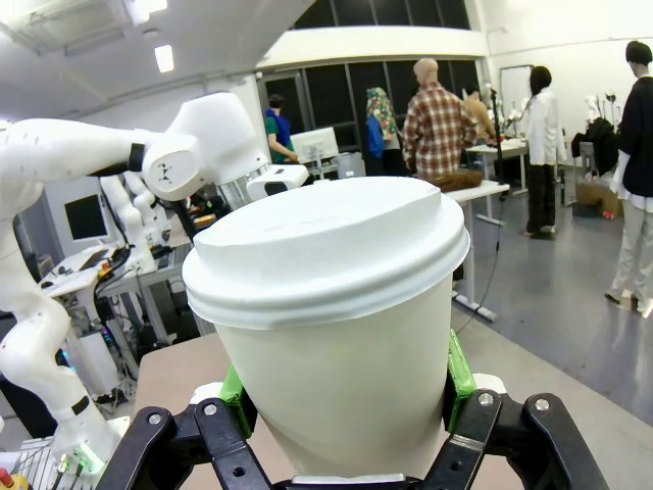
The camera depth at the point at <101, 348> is 2.03 meters.
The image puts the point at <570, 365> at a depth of 1.70 meters.
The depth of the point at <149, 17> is 2.49 meters.
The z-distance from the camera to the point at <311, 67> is 6.08 meters.
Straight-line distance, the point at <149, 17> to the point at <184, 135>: 3.05 meters.
